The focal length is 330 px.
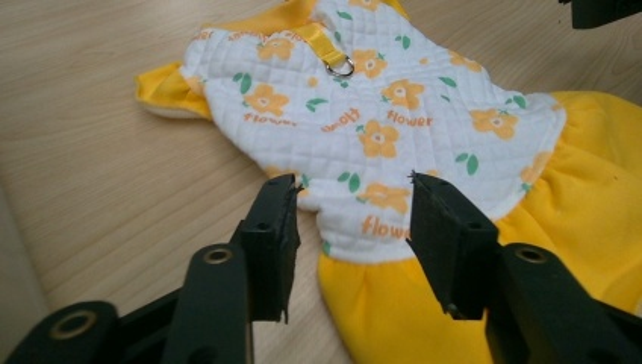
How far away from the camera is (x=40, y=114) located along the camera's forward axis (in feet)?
0.699

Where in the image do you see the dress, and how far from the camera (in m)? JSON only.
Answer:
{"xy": [379, 114], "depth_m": 0.210}

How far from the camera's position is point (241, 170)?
195 millimetres

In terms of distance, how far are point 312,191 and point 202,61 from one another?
0.406ft

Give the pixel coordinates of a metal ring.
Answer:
[342,67]

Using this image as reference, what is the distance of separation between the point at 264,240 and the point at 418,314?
3.86 inches

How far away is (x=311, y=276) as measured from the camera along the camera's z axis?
6.29 inches

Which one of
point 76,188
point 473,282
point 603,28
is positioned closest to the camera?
point 473,282

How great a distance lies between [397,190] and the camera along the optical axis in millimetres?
180

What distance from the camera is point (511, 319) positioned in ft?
0.211

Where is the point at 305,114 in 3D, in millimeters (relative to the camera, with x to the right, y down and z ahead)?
(-10, -43, 210)

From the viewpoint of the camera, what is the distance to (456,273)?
75 millimetres

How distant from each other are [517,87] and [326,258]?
212mm

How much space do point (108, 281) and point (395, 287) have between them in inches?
5.26

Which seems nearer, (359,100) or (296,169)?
(296,169)

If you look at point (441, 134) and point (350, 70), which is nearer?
point (441, 134)

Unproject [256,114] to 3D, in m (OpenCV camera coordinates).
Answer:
(-0.039, -0.041, 0.198)

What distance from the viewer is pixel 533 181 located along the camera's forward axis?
19.0 cm

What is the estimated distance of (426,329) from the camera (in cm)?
13.9
